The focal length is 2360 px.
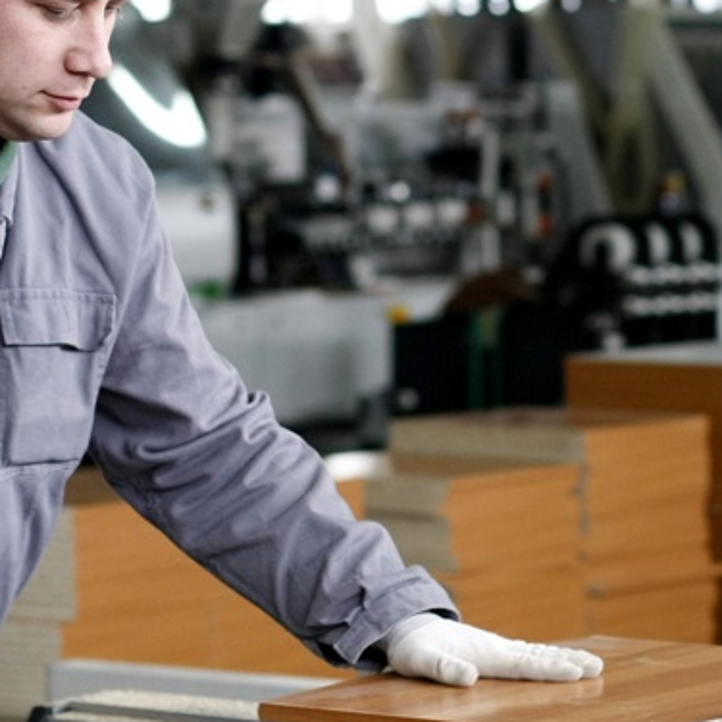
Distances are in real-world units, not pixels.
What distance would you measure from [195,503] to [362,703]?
0.33 m

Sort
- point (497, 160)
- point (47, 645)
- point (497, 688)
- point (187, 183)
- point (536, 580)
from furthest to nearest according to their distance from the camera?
point (497, 160) > point (187, 183) > point (536, 580) > point (47, 645) > point (497, 688)

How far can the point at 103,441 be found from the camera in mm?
2255

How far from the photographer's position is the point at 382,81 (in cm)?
1045

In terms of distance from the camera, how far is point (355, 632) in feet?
7.11

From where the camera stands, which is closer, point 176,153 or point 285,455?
point 285,455

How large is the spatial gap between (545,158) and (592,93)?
0.93 ft

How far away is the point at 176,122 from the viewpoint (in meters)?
6.98

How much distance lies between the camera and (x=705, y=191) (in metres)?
7.89

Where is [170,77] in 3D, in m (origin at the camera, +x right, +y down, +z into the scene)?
(-0.57, -0.85, 7.03)

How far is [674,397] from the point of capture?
521cm

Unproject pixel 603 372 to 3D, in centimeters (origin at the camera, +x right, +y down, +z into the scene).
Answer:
(55, 3, 543)

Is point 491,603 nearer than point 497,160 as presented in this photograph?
Yes

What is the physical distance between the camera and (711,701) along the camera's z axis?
197 cm

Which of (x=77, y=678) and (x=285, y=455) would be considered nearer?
(x=285, y=455)

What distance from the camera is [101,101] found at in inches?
268

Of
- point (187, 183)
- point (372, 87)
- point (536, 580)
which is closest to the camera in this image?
point (536, 580)

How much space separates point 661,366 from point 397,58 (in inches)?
207

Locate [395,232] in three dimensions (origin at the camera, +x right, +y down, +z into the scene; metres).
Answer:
(0.12, -0.43, 7.96)

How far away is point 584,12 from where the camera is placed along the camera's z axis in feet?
27.0

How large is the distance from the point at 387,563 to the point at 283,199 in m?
5.44

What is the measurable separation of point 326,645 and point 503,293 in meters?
5.34

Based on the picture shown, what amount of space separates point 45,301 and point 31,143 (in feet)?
0.54
